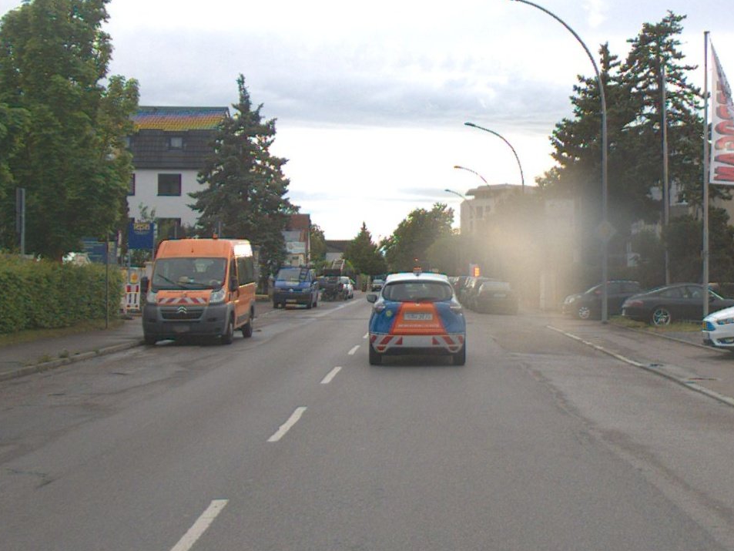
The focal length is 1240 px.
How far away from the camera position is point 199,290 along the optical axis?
29692 mm

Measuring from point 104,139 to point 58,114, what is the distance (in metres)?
2.06

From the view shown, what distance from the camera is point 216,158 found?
73.9 metres

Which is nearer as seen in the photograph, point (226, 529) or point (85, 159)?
point (226, 529)

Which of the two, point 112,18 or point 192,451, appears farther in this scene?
point 112,18

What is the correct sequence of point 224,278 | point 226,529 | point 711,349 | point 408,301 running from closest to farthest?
point 226,529 → point 408,301 → point 711,349 → point 224,278

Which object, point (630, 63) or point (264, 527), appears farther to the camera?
point (630, 63)

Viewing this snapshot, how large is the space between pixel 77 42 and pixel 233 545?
29259mm

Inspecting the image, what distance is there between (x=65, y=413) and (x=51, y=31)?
785 inches

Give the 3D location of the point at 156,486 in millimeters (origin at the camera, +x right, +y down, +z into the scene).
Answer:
(-1584, 1519, 9561)

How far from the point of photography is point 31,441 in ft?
41.2

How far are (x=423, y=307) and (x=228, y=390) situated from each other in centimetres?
454

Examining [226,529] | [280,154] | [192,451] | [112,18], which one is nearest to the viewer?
[226,529]

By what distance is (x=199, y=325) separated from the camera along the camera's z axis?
2925 centimetres

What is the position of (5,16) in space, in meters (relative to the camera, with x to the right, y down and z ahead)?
(-9.68, -6.63, 34.20)

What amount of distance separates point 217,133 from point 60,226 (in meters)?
41.2

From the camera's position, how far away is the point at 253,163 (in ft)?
244

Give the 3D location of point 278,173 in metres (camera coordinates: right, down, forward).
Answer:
(-5.23, -5.82, 74.57)

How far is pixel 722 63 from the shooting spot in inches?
1370

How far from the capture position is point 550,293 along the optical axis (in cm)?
5445

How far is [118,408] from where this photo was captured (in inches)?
614

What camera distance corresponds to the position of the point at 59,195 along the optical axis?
109 ft

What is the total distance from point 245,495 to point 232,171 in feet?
218
